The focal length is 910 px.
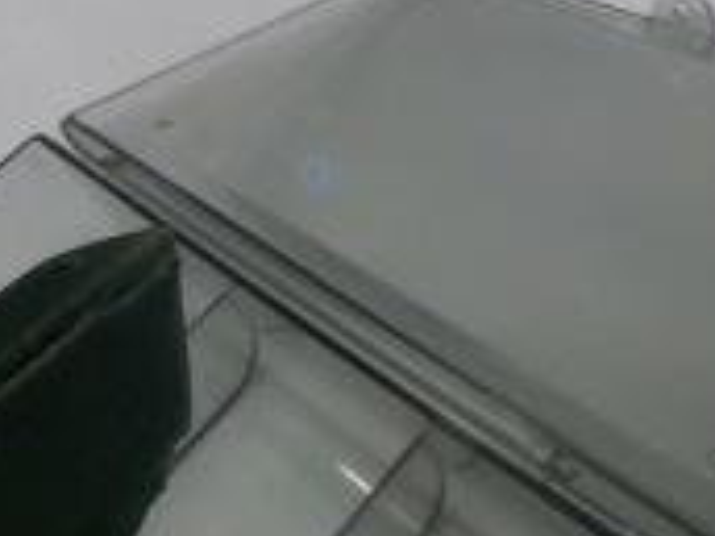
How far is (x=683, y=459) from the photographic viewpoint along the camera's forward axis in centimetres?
16.4

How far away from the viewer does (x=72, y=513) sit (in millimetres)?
73

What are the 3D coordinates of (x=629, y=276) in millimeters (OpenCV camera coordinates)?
(59, 2, 191)

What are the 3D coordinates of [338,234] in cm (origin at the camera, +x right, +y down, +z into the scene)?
(-0.4, -0.9, 23.0)

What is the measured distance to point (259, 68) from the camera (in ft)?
0.924

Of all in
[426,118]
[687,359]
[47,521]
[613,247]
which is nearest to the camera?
[47,521]

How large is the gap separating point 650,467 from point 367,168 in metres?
0.110

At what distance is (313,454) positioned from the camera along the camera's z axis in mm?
196

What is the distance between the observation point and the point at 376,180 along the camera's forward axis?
0.236m

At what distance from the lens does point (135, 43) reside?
0.315 meters

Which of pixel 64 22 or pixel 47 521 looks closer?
pixel 47 521

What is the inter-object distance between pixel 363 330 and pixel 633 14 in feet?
0.444

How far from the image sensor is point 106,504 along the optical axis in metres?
0.076

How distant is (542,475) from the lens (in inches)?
5.07

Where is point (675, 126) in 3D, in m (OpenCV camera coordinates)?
(0.077, -0.034, 0.208)

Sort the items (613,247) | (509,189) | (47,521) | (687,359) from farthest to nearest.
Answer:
(509,189), (613,247), (687,359), (47,521)

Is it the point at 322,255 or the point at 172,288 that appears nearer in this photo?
the point at 172,288

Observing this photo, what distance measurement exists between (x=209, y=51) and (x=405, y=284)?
0.406 feet

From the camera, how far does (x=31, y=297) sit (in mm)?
78

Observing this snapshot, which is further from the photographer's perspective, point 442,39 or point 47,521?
point 442,39

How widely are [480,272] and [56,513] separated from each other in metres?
0.146

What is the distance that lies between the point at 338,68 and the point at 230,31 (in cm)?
5.0
